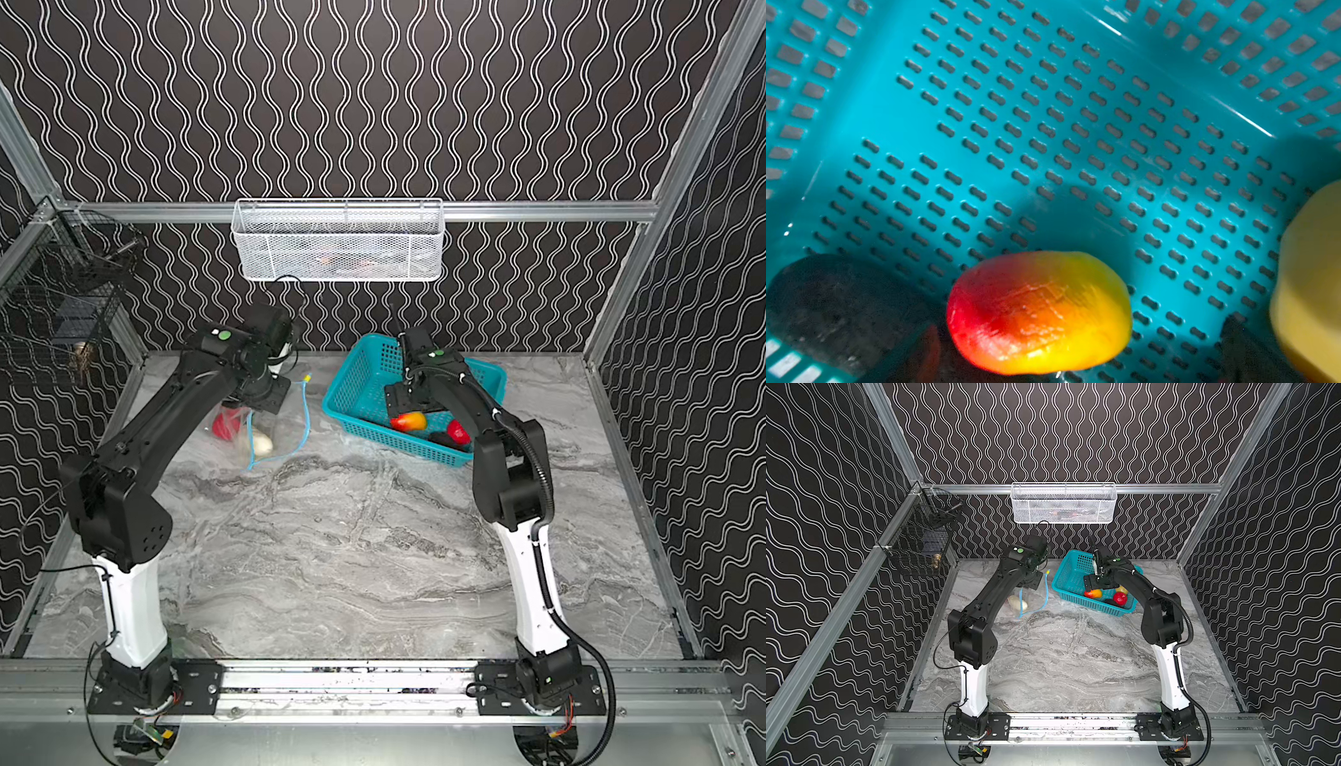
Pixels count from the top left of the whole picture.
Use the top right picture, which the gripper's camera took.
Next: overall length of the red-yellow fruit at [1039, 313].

7.7 centimetres, roughly.

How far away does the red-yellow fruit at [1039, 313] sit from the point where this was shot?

10.9 centimetres or so.

